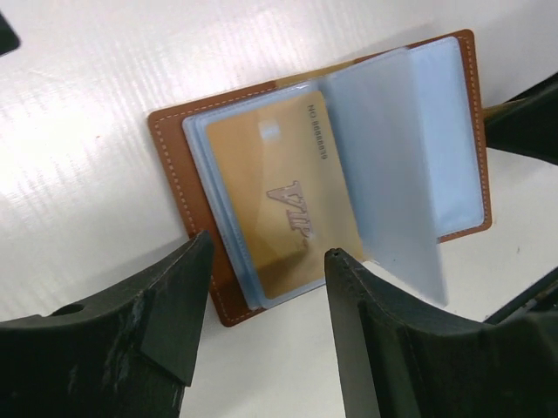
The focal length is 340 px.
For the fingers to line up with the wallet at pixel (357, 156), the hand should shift 4.4 cm to the right.
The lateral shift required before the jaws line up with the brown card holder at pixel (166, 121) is 4.1 cm to the left.
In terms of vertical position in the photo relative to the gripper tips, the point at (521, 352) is further down.
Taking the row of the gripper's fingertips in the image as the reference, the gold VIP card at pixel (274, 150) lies above it.
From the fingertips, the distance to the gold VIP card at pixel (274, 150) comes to 4.7 cm.
